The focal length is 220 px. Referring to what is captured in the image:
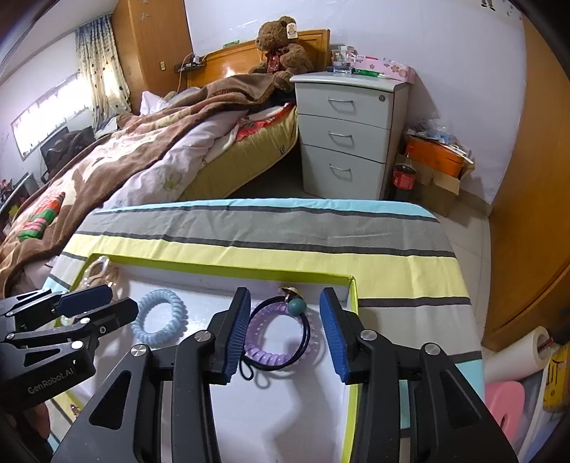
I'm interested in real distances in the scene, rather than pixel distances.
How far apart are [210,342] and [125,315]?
3.89 inches

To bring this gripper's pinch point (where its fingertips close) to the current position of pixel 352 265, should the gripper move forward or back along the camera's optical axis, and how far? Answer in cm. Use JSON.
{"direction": "forward", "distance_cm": 5.4}

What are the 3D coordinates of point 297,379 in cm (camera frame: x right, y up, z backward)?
(0.9, -9.2, -12.4)

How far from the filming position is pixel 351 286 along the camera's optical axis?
5.50 inches

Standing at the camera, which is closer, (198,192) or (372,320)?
(372,320)

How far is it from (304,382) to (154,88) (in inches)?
88.09

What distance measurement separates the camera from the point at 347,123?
2.305ft

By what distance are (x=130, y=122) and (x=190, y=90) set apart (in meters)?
0.566

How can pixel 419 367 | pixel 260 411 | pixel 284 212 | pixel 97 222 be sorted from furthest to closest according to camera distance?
pixel 97 222 > pixel 284 212 > pixel 260 411 > pixel 419 367

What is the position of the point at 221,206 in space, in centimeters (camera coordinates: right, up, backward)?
(-7.5, 3.9, -25.5)

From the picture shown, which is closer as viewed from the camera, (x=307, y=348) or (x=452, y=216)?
(x=307, y=348)

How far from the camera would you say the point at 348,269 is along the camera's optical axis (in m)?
0.180

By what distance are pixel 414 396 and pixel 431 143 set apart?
1031 millimetres

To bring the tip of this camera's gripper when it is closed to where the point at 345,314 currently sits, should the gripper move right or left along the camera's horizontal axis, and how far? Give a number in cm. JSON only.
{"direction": "right", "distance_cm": 2.7}

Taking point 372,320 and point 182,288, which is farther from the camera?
point 182,288

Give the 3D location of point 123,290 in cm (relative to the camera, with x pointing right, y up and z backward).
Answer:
(-16.9, -5.4, -18.2)

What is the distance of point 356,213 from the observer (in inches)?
8.85

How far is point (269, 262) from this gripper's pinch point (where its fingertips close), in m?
0.069

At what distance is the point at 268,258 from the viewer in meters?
0.198

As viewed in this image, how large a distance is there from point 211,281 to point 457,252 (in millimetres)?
995

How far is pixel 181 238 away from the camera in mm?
228

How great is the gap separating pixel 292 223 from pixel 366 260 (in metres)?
0.083

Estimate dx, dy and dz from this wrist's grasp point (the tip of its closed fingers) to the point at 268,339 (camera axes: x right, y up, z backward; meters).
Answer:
(-0.012, -0.035, -0.015)

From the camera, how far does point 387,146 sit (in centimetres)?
67.9

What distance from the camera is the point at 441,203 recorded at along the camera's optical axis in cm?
83.1

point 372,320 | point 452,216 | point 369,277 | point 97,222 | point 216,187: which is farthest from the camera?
point 452,216

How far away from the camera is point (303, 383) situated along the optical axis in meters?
0.121
